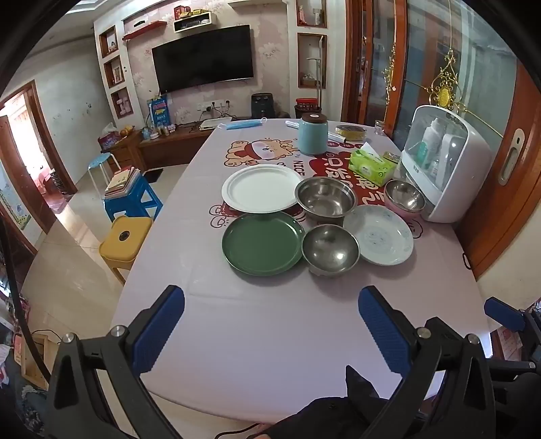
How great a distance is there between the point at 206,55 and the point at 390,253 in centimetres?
226.2

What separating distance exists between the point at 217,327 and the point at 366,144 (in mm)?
644

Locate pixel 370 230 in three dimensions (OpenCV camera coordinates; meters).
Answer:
(0.237, 0.004, 0.453)

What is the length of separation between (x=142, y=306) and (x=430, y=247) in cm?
68.1

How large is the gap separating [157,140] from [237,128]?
1531 mm

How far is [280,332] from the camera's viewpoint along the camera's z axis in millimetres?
321

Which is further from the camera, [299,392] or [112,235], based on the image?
[112,235]

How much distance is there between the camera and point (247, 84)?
1.768 meters

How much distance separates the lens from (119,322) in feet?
1.056

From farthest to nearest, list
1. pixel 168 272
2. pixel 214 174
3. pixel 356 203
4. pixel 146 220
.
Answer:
pixel 146 220 → pixel 214 174 → pixel 356 203 → pixel 168 272

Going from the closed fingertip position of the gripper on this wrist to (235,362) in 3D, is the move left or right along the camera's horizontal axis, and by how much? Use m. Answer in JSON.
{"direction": "left", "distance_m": 0.056}

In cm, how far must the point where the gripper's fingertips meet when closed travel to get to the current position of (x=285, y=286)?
26.0

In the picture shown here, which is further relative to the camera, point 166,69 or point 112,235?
point 166,69

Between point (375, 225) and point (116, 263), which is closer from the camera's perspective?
point (375, 225)

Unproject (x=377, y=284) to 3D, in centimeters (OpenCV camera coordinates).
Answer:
(21.4, 10.9, 36.5)

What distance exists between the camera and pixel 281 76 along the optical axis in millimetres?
1678

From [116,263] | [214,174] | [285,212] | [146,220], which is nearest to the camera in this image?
[285,212]

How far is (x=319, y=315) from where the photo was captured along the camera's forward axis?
0.337m

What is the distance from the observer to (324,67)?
149.5 centimetres

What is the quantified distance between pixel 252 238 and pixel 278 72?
1991 millimetres

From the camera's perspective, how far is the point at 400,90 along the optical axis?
64.6cm

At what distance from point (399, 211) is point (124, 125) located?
285.6cm

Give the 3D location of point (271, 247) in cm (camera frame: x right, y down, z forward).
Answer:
(0.5, 3.7, 43.5)

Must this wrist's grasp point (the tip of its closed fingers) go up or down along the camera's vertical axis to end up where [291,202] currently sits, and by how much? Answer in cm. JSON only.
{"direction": "up", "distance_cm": 10.2}

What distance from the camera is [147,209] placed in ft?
5.191

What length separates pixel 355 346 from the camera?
0.958 ft

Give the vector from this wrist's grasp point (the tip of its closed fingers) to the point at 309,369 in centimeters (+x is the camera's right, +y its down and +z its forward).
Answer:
(6.5, 19.0, 14.5)
